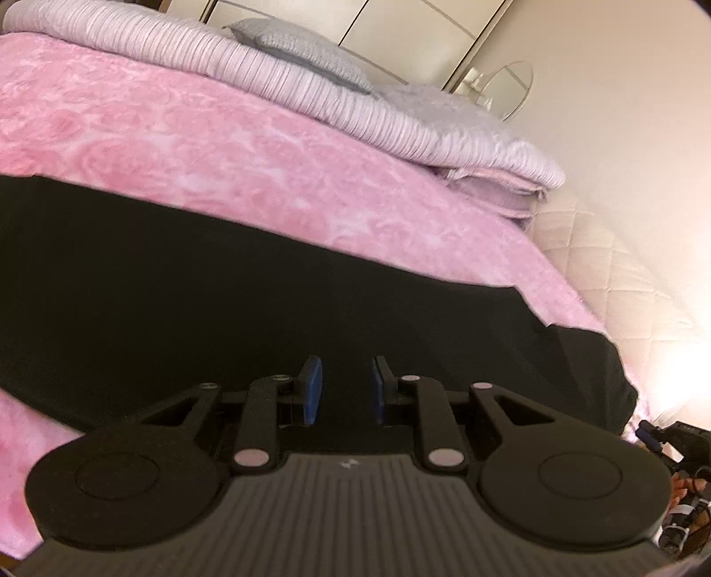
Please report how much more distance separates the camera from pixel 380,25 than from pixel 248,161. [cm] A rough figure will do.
roughly 123 cm
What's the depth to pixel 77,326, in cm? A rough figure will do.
roughly 13 cm
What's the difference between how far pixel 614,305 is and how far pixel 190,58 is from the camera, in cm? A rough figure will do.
roughly 22 cm
